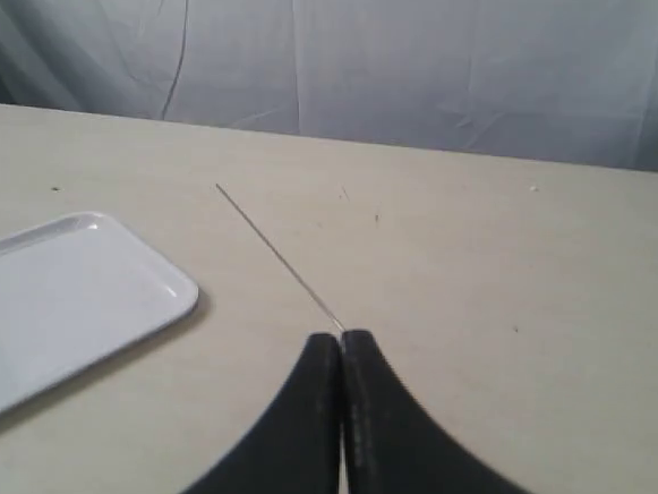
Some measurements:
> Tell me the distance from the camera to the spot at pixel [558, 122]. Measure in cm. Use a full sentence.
The spot at pixel [558, 122] has a depth from the camera of 71.8 centimetres.
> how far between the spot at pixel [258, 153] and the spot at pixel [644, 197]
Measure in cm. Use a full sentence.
The actual distance between the spot at pixel [258, 153] and the spot at pixel [644, 197] is close to 42.1 centimetres.
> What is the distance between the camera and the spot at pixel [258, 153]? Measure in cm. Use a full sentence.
Seen from the camera, the spot at pixel [258, 153] lies at a depth of 65.8 centimetres.
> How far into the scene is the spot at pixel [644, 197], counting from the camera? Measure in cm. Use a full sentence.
In this image, the depth of the spot at pixel [644, 197] is roughly 57.4 centimetres.
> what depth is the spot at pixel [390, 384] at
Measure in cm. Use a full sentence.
The depth at the spot at pixel [390, 384] is 9.3 centimetres.
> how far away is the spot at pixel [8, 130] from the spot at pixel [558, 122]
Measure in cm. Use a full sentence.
Going straight from the spot at pixel [558, 122] to the spot at pixel [8, 130] covers 70.0 centimetres.
